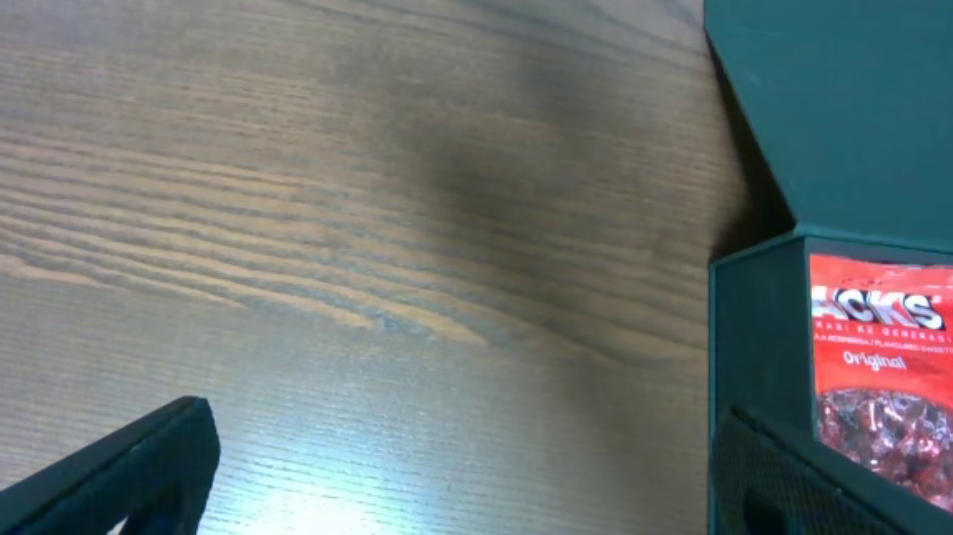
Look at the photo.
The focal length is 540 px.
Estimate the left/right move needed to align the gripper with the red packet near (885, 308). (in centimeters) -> right: 23.4
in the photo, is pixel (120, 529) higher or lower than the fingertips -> lower
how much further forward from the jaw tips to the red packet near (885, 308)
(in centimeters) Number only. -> 17.6
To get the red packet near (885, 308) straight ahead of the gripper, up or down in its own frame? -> down
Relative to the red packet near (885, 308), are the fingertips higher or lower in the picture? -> lower
